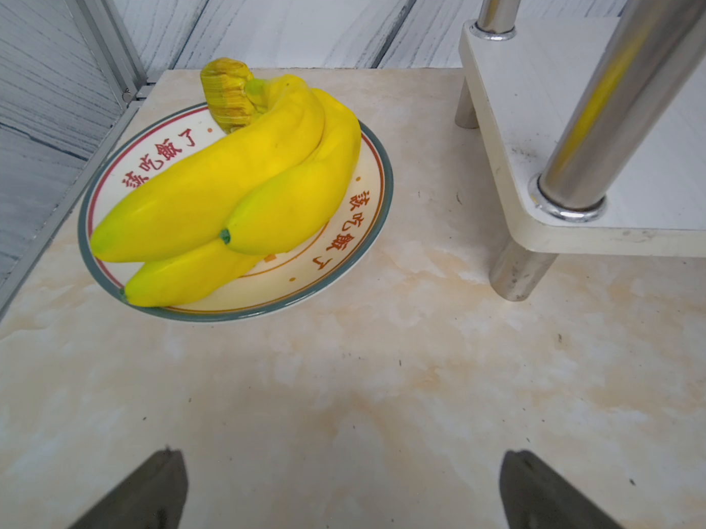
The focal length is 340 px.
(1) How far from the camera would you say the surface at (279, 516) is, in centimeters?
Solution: 13.7cm.
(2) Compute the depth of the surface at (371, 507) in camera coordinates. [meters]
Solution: 0.140m.
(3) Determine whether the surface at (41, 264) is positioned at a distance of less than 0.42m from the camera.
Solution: Yes.
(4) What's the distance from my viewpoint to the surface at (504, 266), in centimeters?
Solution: 19.0cm.
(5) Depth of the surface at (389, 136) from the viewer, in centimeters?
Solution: 28.2cm.
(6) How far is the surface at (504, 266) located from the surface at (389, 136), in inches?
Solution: 5.7in.
